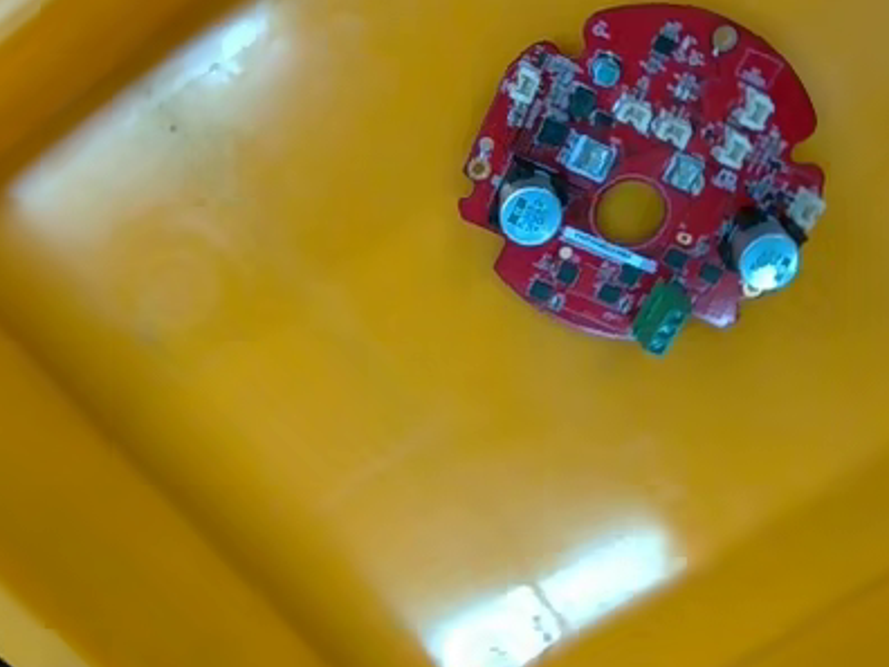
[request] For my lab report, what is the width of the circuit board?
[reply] About 86 mm.
